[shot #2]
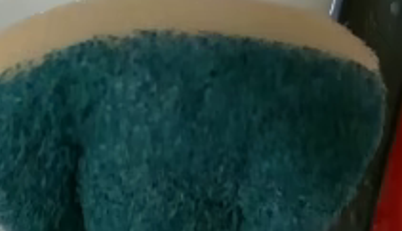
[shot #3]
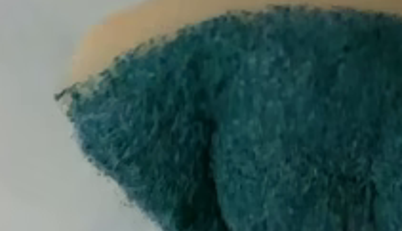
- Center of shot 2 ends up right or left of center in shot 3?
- Right
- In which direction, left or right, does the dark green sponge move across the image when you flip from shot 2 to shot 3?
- Right
